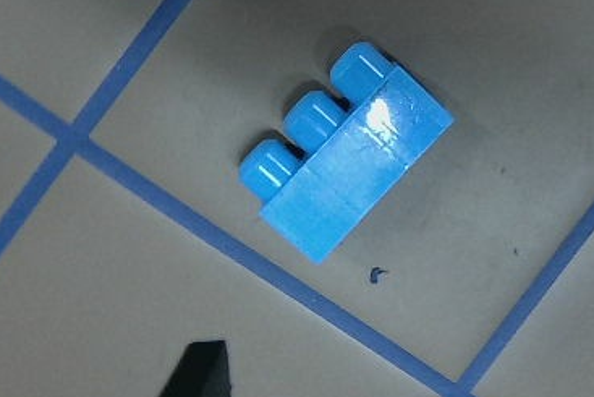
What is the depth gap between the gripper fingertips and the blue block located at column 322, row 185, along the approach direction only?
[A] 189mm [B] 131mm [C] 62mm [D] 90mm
A
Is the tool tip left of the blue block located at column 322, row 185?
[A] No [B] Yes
A
